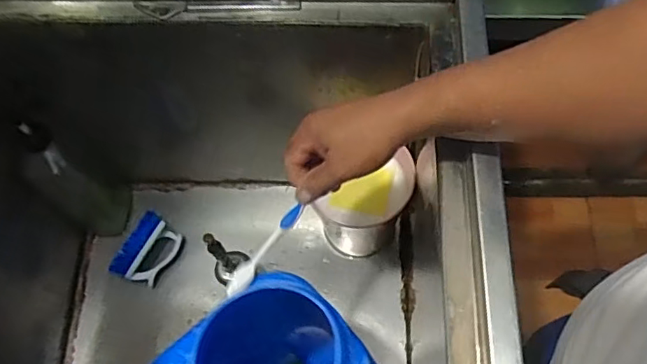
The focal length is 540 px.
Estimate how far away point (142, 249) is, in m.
0.821
